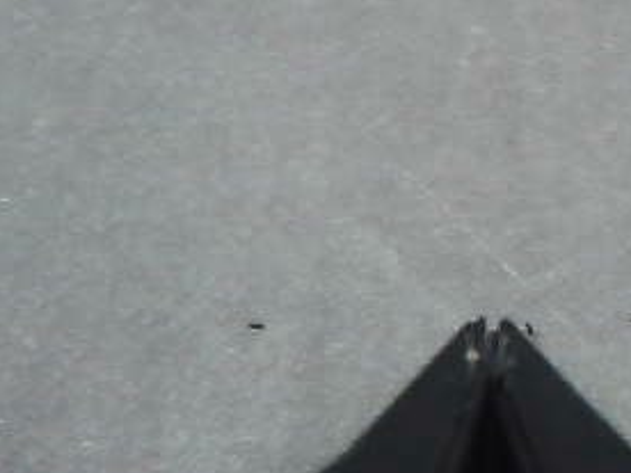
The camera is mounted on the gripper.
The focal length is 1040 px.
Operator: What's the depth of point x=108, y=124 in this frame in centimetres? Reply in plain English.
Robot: In camera coordinates, point x=108, y=124 has a depth of 35.9 centimetres.
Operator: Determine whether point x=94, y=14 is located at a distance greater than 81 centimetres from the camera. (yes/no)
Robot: no
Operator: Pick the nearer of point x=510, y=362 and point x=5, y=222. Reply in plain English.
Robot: Of point x=5, y=222 and point x=510, y=362, the one nearer the lens is point x=510, y=362.
